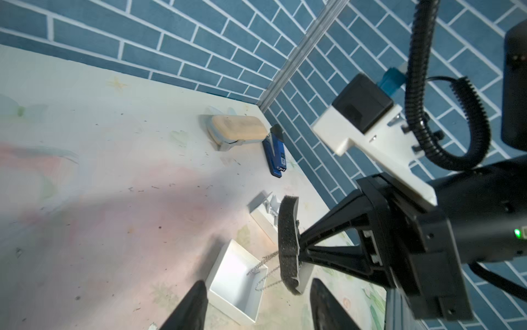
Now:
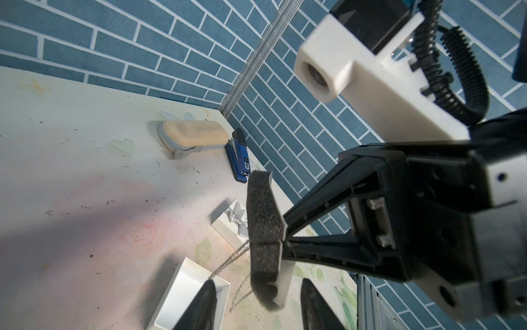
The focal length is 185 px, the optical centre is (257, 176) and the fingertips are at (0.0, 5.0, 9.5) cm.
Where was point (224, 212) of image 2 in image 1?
[262, 203]
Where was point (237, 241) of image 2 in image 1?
[273, 231]
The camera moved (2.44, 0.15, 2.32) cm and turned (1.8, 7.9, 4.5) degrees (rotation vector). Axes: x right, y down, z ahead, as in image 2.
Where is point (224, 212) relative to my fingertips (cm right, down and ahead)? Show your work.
In image 1: (262, 203)
Lens distortion: small
With the camera's turn undone = (262, 203) rotated by (-1.8, -7.9, -4.5) degrees = (239, 210)
Disparity in x = 239 - 224 = 15 px
Pixels from centre = 239 - 257 = -18 px
Depth = (focal length * move right - pixels from centre * move ahead) / disparity = (185 * 2.44 - (-18) * 2.32) / 15 = (451.4 - (-41.76)) / 15 = 493.16 / 15 = 32.9 cm
Right of the camera: about -5.9 cm
Down from the camera: about 5.9 cm
Offset = (right, down, depth) - fingertips = (-5.9, 5.9, 32.9) - (0.0, 5.0, 9.5) = (-5.9, 0.9, 23.4) cm
Would closing now pinch that exact spot? no
